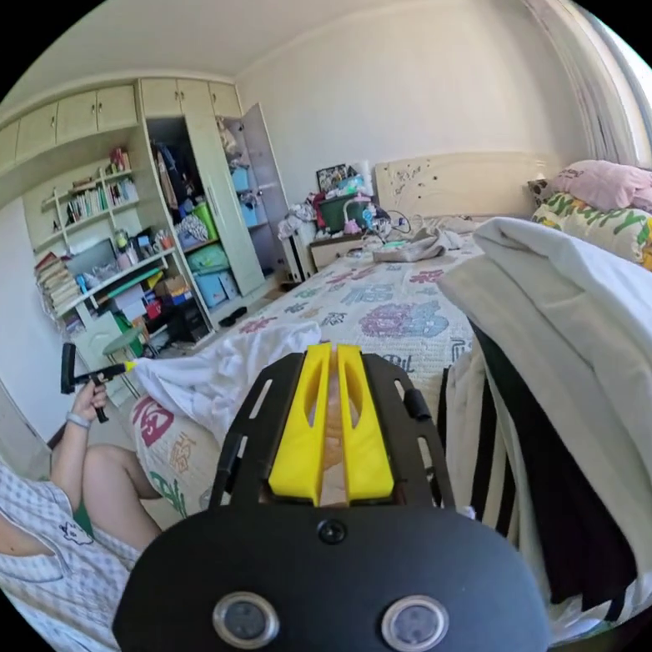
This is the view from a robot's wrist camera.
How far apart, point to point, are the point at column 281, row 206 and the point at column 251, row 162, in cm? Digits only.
82
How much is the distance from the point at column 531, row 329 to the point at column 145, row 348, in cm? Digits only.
311
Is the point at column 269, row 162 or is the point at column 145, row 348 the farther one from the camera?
point at column 269, row 162
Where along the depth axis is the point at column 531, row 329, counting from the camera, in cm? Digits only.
12
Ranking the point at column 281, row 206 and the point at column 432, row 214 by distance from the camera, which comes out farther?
point at column 281, row 206
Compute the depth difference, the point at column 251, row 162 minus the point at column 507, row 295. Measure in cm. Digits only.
257
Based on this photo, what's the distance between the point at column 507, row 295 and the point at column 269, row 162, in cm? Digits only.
337
